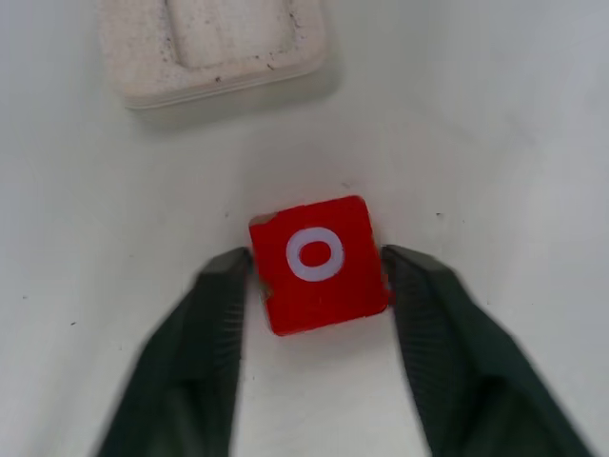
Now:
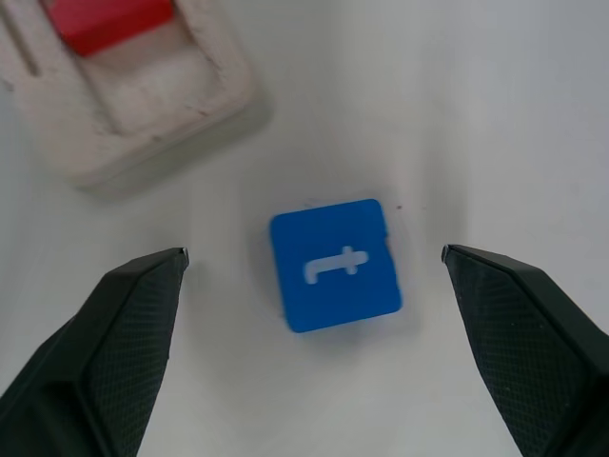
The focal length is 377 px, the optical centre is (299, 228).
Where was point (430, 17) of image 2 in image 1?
[523, 29]
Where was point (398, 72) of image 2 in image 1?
[474, 77]
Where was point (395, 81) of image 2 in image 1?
[468, 85]
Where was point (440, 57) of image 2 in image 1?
[521, 73]
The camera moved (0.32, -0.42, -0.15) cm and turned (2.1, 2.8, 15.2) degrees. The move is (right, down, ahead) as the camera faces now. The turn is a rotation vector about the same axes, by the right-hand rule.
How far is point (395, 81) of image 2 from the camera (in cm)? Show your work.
Same point in image 1: (468, 85)
Lens distortion: small
Without the rotation = (468, 85) rotated by (-2.1, -2.8, -15.2) degrees = (404, 67)
Disparity in y = 67 - 81 = -14 px
Pixels from centre = 67 - 228 = -161 px
Depth = (focal length * move down - pixels from centre * move ahead) / disparity = (377 * (-0.42) - (-161) * (-0.15)) / (-14) = (-158.34 - 24.15) / (-14) = -182.49 / (-14) = 13.0 cm
